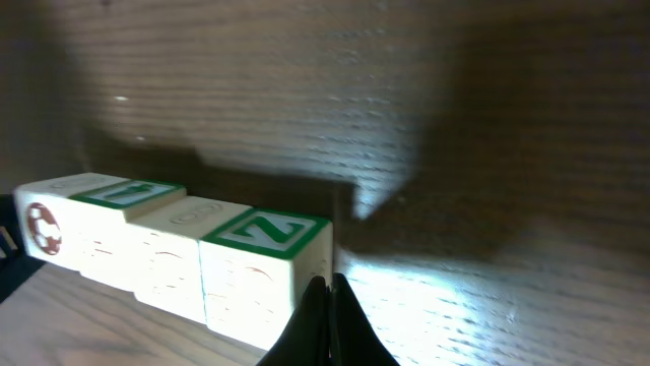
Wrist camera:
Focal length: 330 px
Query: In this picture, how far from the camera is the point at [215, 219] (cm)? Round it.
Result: 11cm or so.
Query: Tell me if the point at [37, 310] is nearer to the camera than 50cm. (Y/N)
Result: Y.
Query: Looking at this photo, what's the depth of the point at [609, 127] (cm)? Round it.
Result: It's 7cm away.
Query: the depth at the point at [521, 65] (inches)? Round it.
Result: It's about 3in away.
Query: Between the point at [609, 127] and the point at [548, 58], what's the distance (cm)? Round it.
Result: About 2cm.
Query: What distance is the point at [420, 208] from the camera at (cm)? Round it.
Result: Estimated at 10cm.
